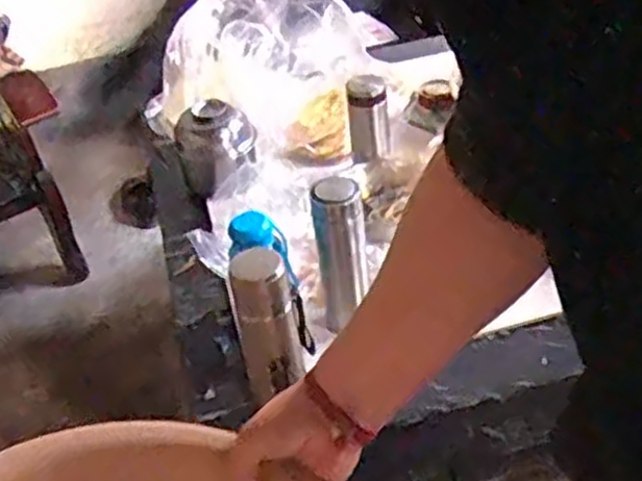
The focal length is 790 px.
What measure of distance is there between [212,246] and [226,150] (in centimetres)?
24.2

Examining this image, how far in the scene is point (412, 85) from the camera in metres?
1.68

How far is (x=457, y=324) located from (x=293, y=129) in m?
0.99

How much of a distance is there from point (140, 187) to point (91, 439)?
6.710 feet

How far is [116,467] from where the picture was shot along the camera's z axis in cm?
70.2

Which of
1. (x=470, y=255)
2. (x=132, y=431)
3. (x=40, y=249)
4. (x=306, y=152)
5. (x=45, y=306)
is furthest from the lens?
(x=40, y=249)

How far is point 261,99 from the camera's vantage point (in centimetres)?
160.7

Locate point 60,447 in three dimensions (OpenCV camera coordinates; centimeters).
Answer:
(-21.6, 17.2, 66.2)

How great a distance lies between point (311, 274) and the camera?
1.22m

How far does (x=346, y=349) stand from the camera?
1.981ft

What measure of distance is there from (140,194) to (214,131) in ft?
4.24

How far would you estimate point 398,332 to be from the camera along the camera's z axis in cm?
60.2

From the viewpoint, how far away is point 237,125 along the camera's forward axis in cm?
141.1

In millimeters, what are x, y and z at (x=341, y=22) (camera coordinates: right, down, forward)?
(41, -436, 1582)

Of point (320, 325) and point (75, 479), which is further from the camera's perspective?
point (320, 325)

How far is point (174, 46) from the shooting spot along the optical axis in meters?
1.64

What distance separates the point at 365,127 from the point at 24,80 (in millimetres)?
1589

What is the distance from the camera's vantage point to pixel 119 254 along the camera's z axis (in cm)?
248.5

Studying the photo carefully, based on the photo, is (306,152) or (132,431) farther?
(306,152)

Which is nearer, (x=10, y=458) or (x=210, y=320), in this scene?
(x=10, y=458)

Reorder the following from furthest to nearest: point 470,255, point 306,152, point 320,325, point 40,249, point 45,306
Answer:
point 40,249
point 45,306
point 306,152
point 320,325
point 470,255

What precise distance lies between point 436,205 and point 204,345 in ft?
2.33

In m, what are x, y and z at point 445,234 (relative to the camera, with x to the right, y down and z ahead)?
(0.093, -0.004, 0.587)
